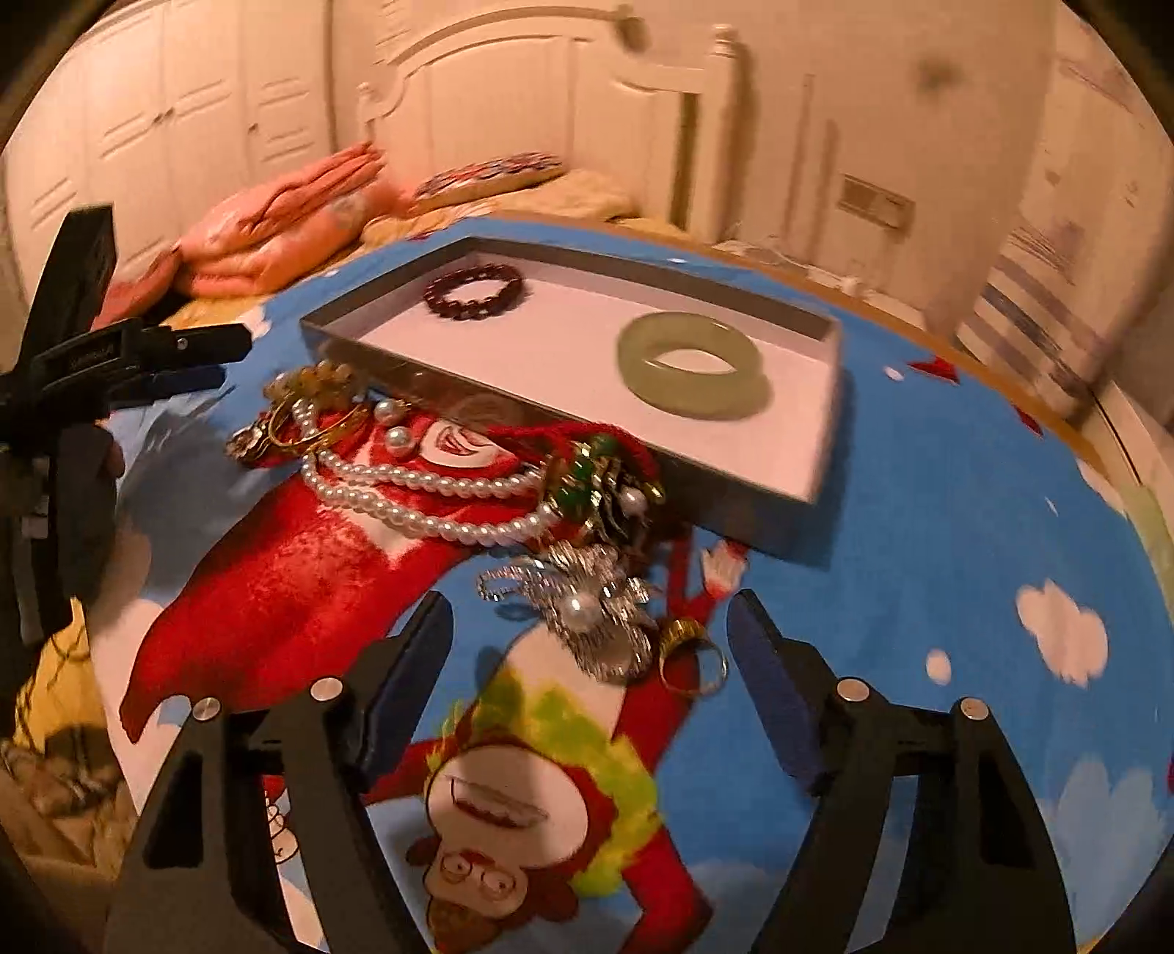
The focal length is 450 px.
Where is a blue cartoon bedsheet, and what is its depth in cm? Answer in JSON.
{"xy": [960, 558], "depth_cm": 15.6}
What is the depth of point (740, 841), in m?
0.09
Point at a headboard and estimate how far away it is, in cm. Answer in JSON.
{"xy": [650, 111], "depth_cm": 80.6}
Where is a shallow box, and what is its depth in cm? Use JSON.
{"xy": [540, 362], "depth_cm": 24.0}
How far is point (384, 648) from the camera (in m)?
0.08
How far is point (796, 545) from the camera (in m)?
0.16
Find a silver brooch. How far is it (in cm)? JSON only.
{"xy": [585, 597], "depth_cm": 13.3}
